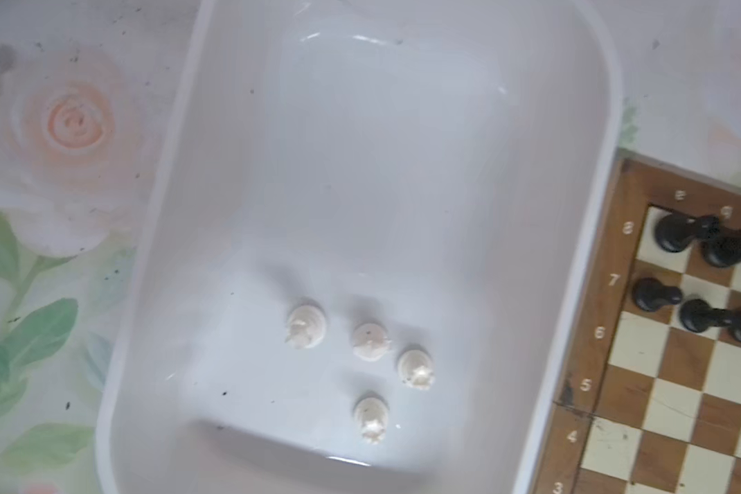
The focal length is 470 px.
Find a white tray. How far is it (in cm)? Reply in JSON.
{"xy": [386, 167], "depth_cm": 23.9}
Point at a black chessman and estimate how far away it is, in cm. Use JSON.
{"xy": [676, 231], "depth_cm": 22.7}
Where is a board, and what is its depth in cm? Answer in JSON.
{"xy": [713, 459], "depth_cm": 23.8}
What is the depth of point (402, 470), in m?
0.243
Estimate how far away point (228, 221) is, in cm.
23.1
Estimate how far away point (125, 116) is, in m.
0.235
